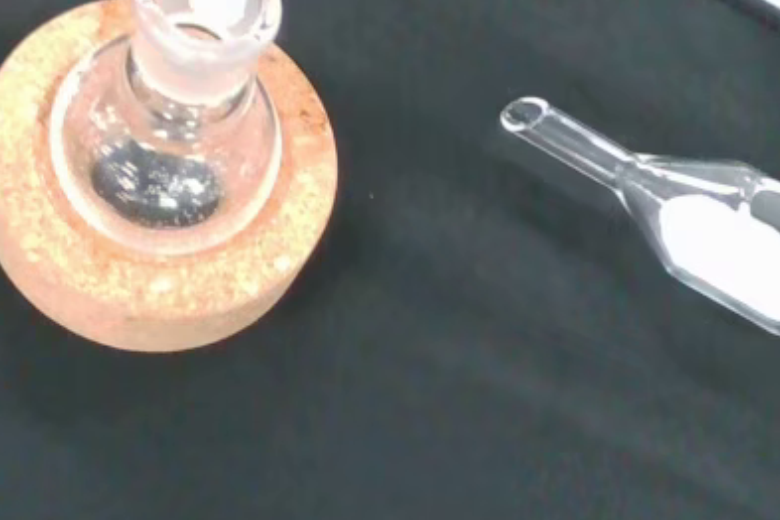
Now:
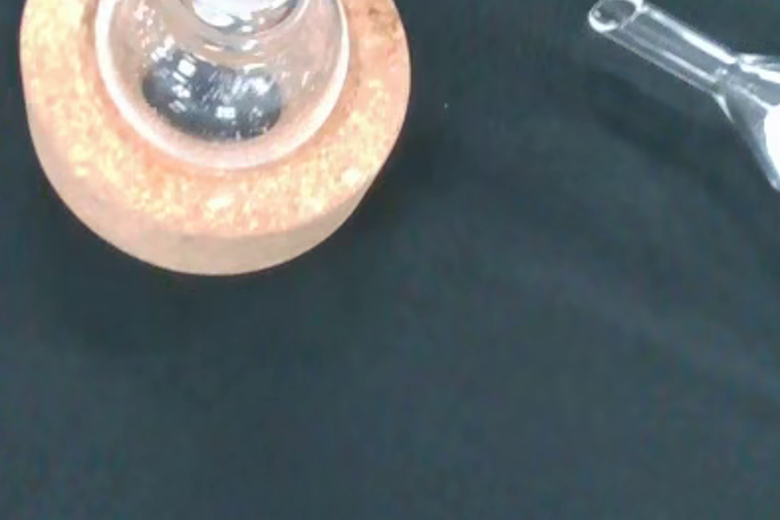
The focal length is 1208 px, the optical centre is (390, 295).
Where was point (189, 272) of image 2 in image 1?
[131, 350]
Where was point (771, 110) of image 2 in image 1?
[664, 204]
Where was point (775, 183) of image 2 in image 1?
[669, 269]
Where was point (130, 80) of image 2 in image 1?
[80, 172]
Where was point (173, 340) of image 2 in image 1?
[115, 412]
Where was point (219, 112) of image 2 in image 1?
[162, 202]
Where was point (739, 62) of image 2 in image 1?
[635, 160]
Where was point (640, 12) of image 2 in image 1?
[546, 115]
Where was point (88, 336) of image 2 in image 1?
[34, 408]
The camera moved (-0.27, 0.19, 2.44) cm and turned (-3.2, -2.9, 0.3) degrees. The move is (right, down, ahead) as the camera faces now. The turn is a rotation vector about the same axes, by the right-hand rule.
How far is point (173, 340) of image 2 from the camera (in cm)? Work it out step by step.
Match in image 1: (115, 412)
Lens distortion: small
With the camera's turn undone = (115, 412) rotated by (3.2, 2.9, -0.3) degrees = (180, 345)
Disparity in x = 180 - 173 = 7 px, too small to triangulate
Depth by eye ≈ 25.9 cm
